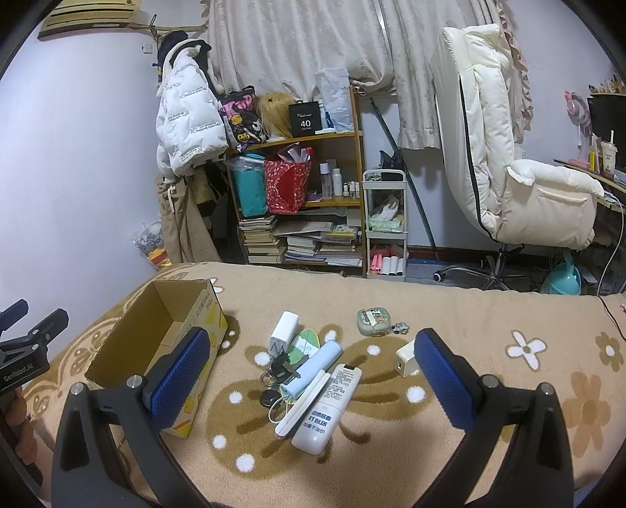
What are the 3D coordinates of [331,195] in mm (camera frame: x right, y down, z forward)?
(99, -325, 1200)

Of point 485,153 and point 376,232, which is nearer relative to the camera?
point 485,153

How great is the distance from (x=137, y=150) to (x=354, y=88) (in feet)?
4.324

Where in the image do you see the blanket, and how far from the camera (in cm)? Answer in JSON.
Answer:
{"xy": [469, 313], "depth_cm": 39.0}

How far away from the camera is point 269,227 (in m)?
1.257

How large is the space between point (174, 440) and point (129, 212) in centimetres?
139.7

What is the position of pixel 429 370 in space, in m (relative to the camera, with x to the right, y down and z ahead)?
(0.050, 0.047, 0.086)

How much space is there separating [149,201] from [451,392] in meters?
1.666

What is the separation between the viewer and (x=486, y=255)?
1.100 metres

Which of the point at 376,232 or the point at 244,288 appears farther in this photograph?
the point at 376,232

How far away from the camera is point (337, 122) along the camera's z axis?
953 millimetres

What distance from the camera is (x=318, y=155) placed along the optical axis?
1.154 metres

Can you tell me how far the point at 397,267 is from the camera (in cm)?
116.6

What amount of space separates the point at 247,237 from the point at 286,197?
37.9 cm

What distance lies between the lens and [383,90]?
3.152ft

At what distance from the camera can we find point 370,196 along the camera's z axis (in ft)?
3.583

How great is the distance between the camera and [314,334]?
1.334ft
